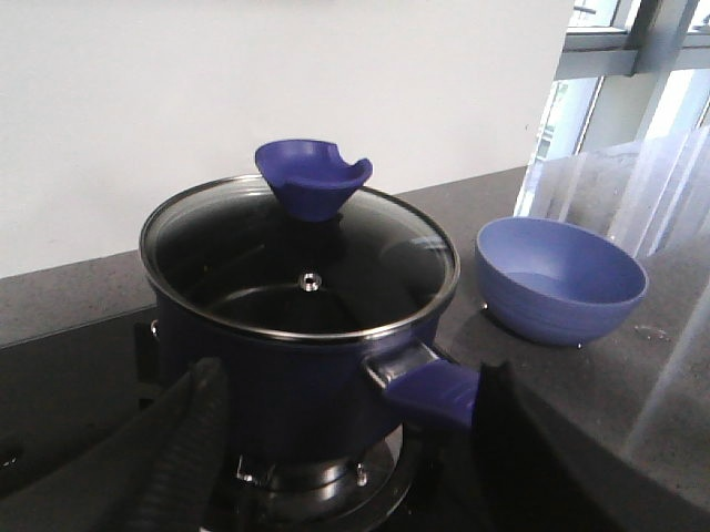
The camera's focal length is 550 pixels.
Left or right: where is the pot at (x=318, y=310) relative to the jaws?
left
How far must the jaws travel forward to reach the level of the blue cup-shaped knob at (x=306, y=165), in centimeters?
19
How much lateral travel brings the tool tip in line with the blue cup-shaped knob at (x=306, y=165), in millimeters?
23 to the left
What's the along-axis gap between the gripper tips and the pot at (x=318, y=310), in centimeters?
12
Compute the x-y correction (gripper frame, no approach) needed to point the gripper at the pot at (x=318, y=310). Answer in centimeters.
1 to the left, 4 down
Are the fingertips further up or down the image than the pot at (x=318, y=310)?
down
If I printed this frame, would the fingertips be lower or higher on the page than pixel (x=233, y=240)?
lower
